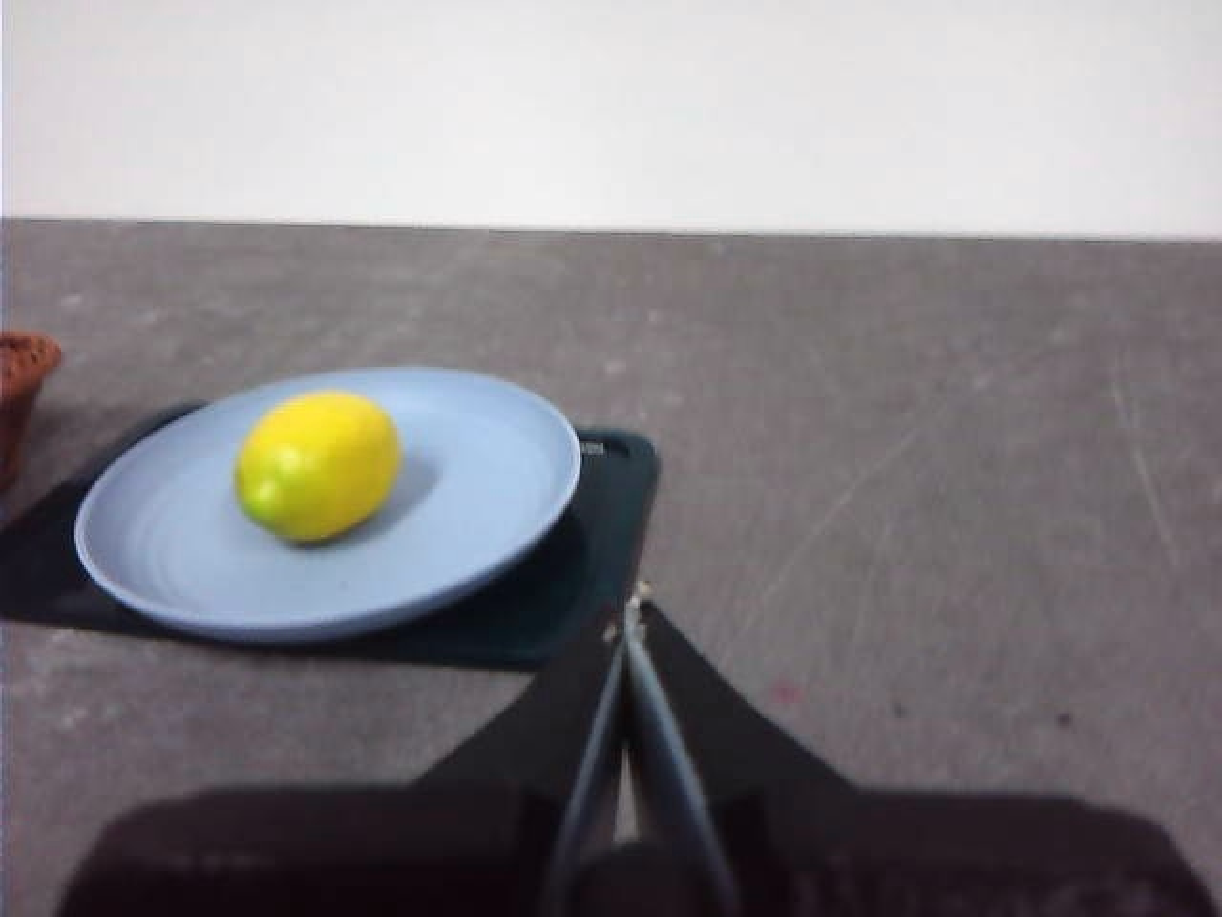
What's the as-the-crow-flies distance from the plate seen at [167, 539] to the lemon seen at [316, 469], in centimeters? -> 8.0 centimeters
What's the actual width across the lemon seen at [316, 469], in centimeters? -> 6.8 centimeters
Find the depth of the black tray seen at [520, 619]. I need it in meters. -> 0.318 meters
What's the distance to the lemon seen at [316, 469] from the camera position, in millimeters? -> 327 millimeters
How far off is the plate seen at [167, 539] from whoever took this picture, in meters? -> 0.353 meters
